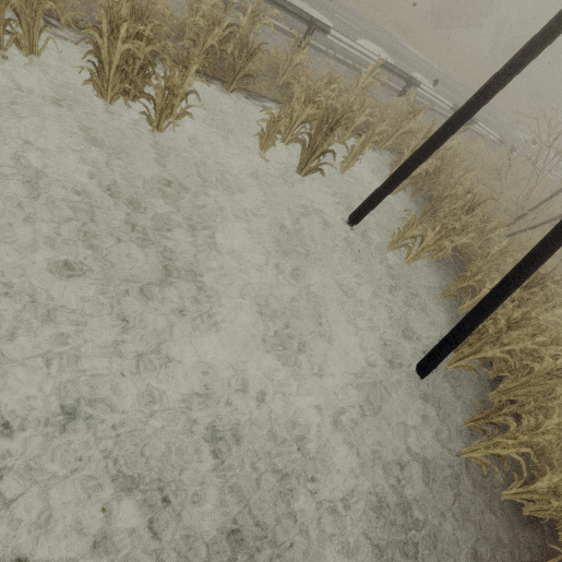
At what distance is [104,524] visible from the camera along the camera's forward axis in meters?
3.48

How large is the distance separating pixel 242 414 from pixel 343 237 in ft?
15.5

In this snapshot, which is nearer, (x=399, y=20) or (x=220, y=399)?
(x=220, y=399)

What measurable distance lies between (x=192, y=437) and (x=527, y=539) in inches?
240

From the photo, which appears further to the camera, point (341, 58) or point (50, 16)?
point (341, 58)

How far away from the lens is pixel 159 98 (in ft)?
20.5

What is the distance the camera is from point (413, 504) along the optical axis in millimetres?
5018

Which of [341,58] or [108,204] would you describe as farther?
[341,58]

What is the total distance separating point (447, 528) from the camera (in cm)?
504

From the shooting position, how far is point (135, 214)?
5.73 meters

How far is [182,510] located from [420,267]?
24.3ft

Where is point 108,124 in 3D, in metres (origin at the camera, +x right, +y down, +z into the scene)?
(-3.00, -2.72, 6.53)

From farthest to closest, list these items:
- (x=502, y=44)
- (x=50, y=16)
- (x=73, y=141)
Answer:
(x=502, y=44)
(x=50, y=16)
(x=73, y=141)

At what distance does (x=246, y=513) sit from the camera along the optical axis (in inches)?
159

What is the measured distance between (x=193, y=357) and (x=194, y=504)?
1.76m

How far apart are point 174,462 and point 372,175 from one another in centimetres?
907

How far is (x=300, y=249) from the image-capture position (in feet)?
23.2

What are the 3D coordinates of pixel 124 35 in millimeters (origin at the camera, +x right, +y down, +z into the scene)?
(-2543, -4028, 6171)

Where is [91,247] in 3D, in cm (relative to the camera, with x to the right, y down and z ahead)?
(-261, -45, 508)

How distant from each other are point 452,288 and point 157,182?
264 inches

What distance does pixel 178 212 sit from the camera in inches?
242

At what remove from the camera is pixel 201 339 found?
16.5ft

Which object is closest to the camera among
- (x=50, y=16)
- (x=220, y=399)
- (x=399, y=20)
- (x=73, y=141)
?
(x=220, y=399)
